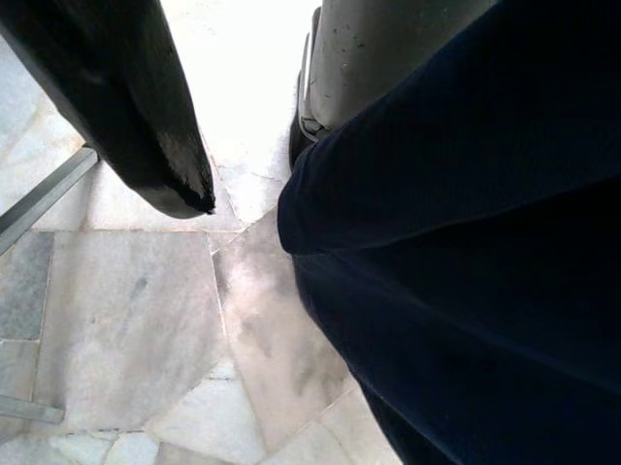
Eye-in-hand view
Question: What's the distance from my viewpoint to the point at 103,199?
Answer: Around 22.7 inches

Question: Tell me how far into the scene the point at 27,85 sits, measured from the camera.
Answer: Around 22.1 inches

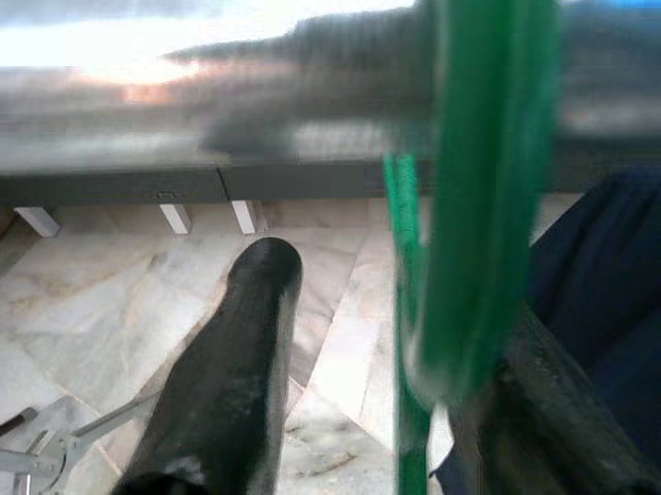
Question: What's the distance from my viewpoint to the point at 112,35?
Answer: Around 2.2 inches

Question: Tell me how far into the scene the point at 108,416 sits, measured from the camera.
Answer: Around 24.6 inches

